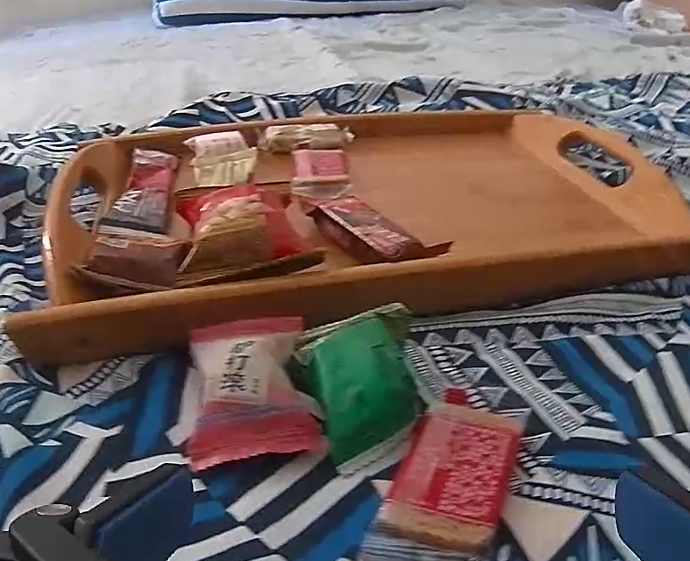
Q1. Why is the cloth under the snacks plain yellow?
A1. It isn't; it's patterned in blue, white and black.

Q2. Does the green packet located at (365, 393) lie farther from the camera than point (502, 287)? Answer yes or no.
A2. no

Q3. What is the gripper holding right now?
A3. Nothing, its jaws are empty.

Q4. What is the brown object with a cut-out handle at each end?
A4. A serving tray.

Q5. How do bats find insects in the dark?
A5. Many bats make high-pitched calls and listen for the echoes.

